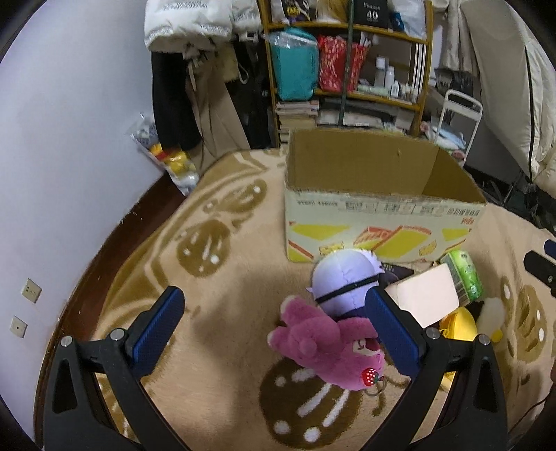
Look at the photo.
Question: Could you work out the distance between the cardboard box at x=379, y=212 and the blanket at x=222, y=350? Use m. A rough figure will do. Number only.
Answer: 0.21

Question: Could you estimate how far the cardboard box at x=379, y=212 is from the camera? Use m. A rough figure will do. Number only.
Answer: 0.18

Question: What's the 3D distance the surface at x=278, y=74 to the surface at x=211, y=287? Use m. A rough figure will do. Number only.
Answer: 0.86

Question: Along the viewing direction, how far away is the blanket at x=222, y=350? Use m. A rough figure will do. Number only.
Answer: 0.20

